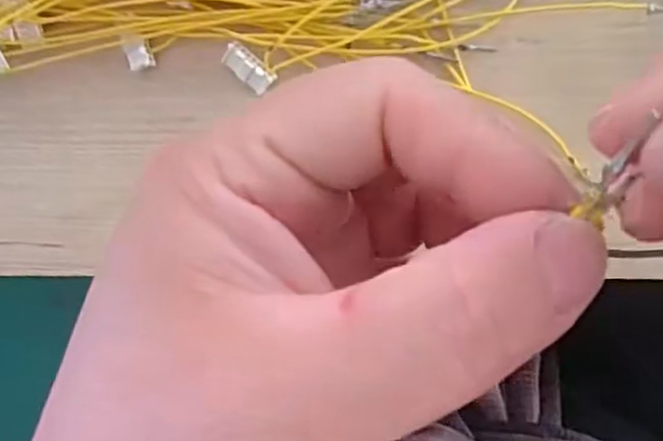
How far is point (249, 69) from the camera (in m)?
0.23
